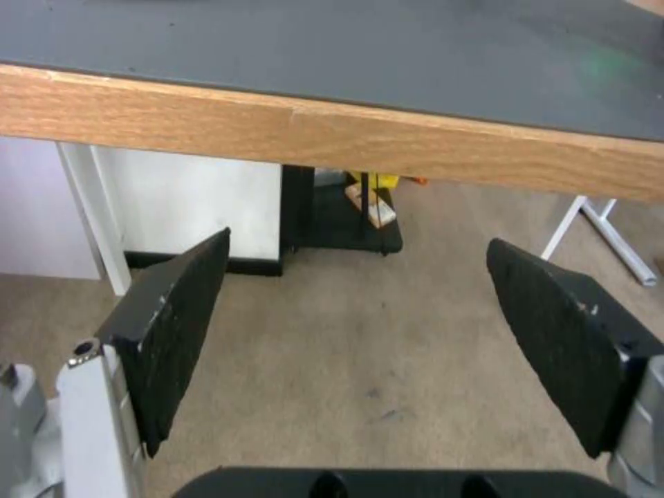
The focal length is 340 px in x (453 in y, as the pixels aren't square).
**Question:** Is distance camera to the point at <481, 337> smaller than 2 meters? Write 1 for yes and 0 for no.
**Answer:** 1

**Question:** Is distance camera to the point at <485, 379> smaller than 2 meters? Write 1 for yes and 0 for no.
**Answer:** 1

**Question:** Is distance camera to the point at <384, 125> smaller than 0.062 meters? Write 1 for yes and 0 for no.
**Answer:** 0

